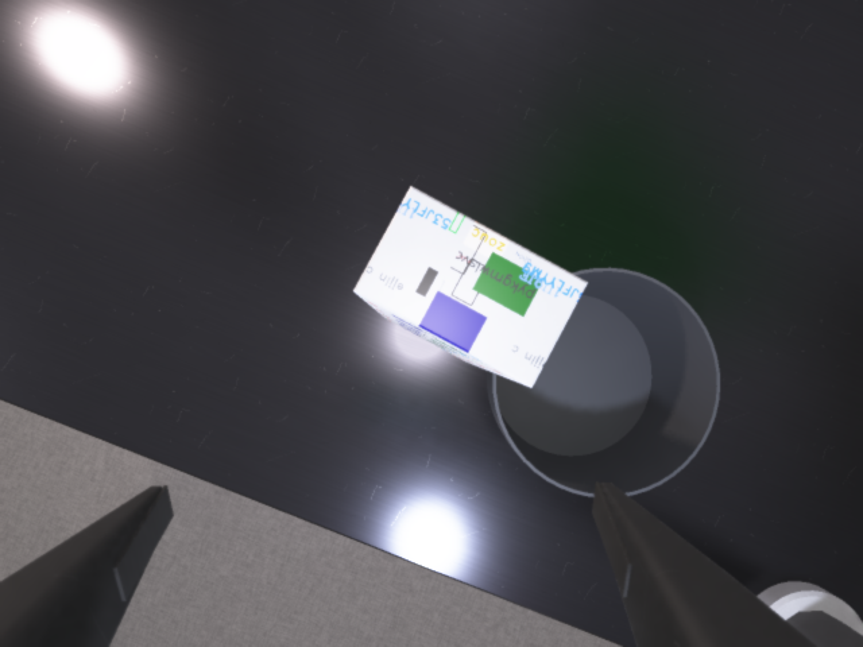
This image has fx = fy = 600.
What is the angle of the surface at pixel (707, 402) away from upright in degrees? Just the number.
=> 1
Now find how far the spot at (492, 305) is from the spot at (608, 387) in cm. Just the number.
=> 29
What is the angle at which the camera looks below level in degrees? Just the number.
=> 88
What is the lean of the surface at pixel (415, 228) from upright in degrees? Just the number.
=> 90
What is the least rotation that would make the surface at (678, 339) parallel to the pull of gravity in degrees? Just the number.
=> 4
